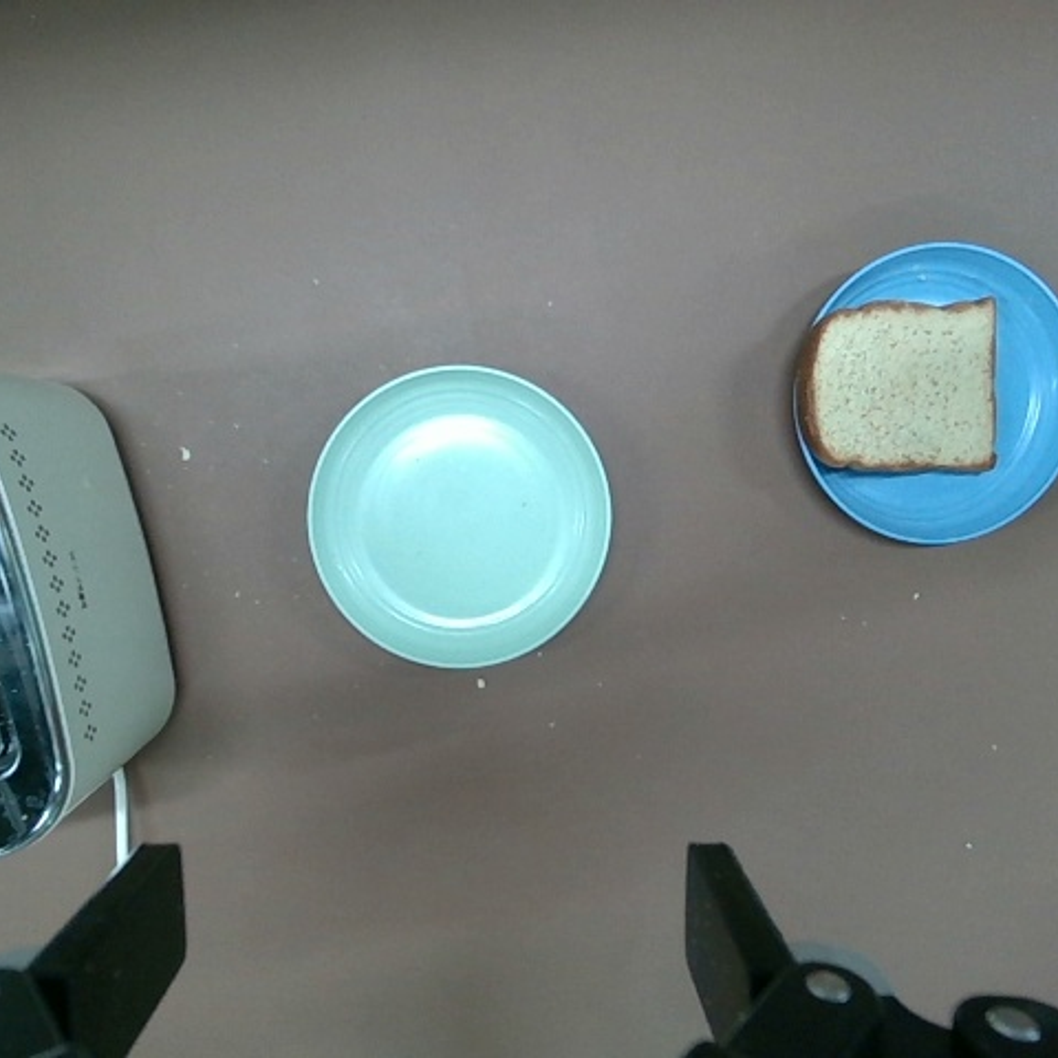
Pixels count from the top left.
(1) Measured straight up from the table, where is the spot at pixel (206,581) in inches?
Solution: 0.0 inches
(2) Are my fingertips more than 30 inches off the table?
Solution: no
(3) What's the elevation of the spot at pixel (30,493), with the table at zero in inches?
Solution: 5.8 inches
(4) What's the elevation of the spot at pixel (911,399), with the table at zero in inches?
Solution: 1.4 inches
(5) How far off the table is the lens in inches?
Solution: 22.9 inches
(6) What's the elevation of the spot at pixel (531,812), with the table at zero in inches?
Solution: 0.0 inches
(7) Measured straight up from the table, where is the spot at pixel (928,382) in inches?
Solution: 1.4 inches
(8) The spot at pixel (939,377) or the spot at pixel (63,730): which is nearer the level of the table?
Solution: the spot at pixel (939,377)
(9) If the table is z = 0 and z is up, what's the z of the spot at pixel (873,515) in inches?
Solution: 0.7 inches
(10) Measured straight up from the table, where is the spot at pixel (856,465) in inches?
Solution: 1.4 inches
